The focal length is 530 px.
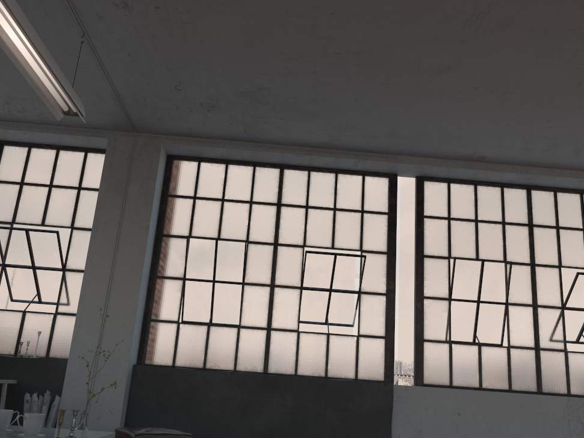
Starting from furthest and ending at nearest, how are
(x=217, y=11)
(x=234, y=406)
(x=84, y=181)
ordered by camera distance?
(x=84, y=181) > (x=234, y=406) > (x=217, y=11)

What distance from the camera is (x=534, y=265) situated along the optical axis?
574 cm

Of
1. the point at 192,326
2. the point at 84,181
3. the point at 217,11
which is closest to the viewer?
the point at 217,11

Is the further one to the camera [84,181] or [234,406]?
[84,181]

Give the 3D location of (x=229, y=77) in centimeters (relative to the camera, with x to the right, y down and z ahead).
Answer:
(-52, -119, 455)

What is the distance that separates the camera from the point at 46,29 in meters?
4.10

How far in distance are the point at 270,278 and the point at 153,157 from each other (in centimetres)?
175

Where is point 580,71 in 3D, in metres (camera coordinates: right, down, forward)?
(2.20, -1.13, 4.10)

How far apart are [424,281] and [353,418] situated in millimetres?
1610

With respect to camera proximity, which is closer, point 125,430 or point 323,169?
point 125,430

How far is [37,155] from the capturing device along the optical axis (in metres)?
5.90

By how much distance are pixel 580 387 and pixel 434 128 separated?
10.1 feet

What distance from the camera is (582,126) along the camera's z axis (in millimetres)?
4881

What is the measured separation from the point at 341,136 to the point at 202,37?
1.89 meters

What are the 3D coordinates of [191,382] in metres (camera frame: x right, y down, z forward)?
(-0.97, 1.57, 5.09)

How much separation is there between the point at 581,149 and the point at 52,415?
5.64 m

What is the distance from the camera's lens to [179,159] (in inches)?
234

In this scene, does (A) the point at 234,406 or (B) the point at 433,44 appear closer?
(B) the point at 433,44

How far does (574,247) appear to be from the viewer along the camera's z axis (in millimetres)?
5852

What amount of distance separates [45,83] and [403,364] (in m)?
23.6

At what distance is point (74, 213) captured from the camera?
570 centimetres

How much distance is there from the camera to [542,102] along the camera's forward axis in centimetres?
455

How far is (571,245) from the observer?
19.2 ft
